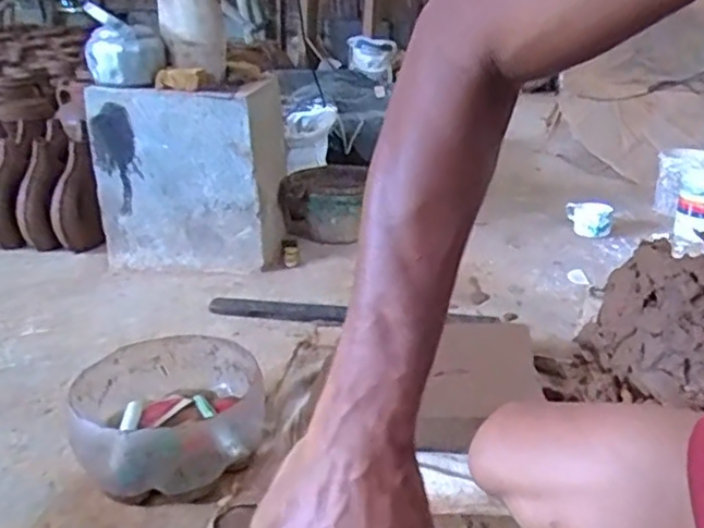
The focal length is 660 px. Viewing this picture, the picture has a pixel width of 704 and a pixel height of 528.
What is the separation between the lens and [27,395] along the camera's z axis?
1110 mm

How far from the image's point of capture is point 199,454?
0.849m

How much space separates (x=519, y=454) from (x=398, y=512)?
0.302m

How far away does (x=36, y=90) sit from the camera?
2346mm

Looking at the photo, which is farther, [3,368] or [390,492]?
[3,368]

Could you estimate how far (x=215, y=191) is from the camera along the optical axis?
1486 mm

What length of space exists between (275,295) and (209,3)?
65.2 cm

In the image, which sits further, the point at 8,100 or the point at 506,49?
the point at 8,100

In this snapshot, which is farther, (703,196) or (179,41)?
(703,196)

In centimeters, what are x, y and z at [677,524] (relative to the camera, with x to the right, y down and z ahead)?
(25.8, 20.6, 50.8)

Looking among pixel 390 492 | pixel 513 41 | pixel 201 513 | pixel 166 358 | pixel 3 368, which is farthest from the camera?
pixel 3 368

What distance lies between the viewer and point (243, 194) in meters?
1.480

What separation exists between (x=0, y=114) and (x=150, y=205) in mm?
999

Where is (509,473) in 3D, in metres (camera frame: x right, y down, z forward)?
(0.156, 0.207, 0.649)

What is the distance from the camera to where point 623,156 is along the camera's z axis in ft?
7.239

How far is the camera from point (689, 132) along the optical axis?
2086 mm

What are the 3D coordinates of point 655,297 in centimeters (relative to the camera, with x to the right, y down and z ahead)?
(48.3, 5.4, 100.9)

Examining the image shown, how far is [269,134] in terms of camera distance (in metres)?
1.673

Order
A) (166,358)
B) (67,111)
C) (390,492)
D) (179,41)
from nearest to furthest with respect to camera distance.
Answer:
(390,492)
(166,358)
(179,41)
(67,111)

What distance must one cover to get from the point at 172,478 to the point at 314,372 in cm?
33.0

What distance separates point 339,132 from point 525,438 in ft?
4.855

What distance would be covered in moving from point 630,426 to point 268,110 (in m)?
1.261

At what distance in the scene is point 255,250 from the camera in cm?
154.1
